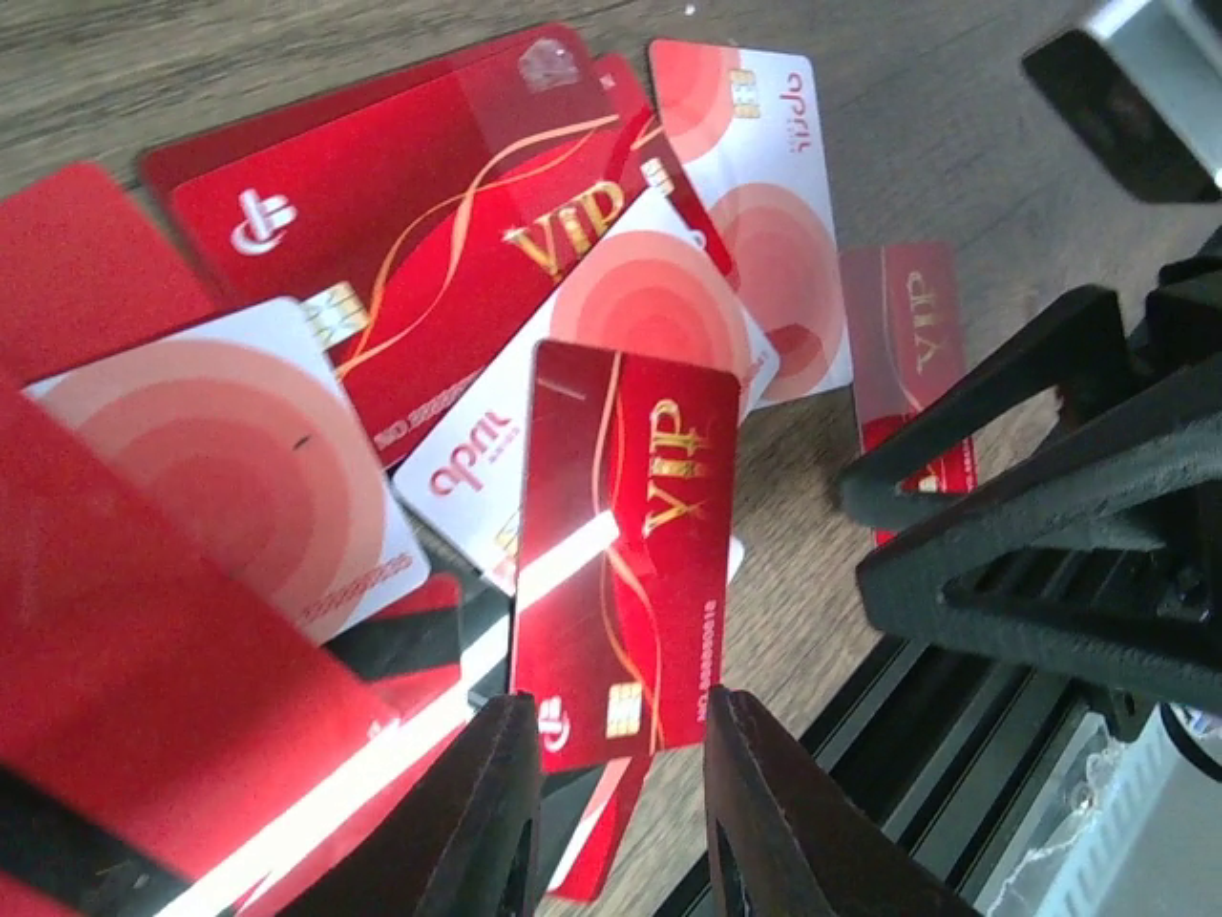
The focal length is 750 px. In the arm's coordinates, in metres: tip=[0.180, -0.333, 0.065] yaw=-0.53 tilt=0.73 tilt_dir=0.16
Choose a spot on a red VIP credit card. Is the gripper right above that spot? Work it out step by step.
Red VIP credit card: pixel (426, 214)
Spot straight below the gripper: (461, 653)
Error right in the picture ≈ -0.006 m
Error up in the picture ≈ 0.080 m
Picture right, in the arm's axes = (cos(yaw), sin(yaw)) = (cos(-0.53), sin(-0.53)) = (0.863, -0.506)
Picture up, in the arm's axes = (-sin(yaw), cos(yaw)) = (0.506, 0.863)
Move = error right · picture right + error up · picture up = -0.006 · (0.863, -0.506) + 0.080 · (0.506, 0.863) = (0.035, 0.072) m
Goal = tip + move = (0.180, -0.333) + (0.035, 0.072) = (0.215, -0.261) m
Length of the move = √(0.035² + 0.072²) = 0.080 m
Lined up (within 0.02 m)? 0.080 ≥ 0.02, so no
